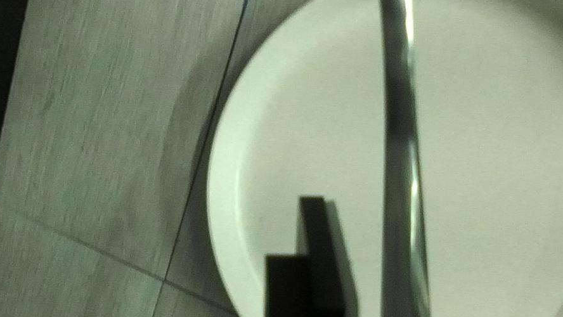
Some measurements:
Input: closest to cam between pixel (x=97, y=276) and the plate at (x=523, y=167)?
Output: the plate at (x=523, y=167)
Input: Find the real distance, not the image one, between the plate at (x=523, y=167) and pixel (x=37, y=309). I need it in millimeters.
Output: 341 millimetres
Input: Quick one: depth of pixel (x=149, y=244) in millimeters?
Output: 448 millimetres
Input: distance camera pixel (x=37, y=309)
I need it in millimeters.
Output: 481 millimetres
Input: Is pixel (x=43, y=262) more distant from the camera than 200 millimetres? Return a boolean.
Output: true
